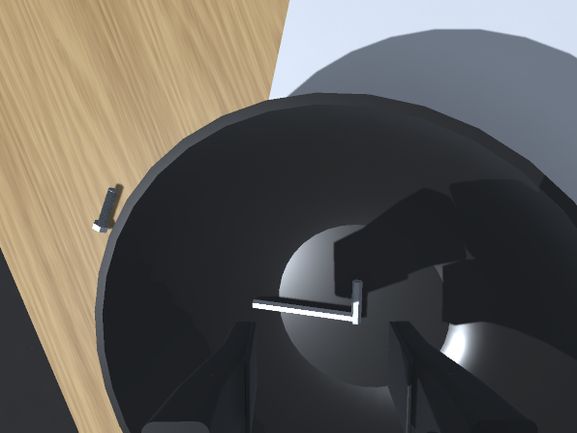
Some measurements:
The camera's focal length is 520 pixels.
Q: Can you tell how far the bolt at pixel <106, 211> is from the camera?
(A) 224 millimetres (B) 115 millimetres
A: (A)
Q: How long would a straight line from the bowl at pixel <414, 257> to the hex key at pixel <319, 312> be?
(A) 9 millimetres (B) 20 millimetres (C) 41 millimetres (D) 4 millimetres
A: (C)
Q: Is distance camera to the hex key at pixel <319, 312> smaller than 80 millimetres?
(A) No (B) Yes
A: (A)
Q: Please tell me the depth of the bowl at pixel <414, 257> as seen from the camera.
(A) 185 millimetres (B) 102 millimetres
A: (A)
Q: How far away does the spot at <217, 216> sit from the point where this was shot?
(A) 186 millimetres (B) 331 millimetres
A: (A)
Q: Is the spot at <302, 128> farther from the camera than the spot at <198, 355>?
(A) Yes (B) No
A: (B)
